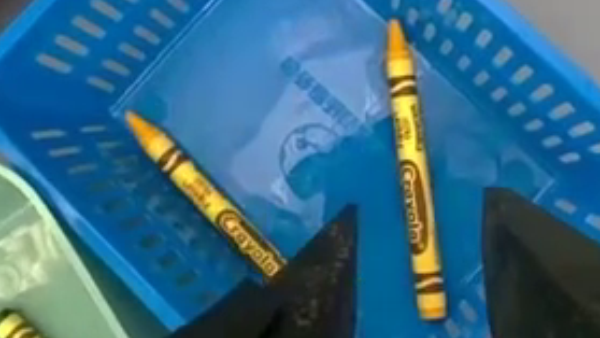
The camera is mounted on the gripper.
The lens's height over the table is 225 millimeters.
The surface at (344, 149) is 0 millimeters above the table.
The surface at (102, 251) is 58 millimeters above the table.
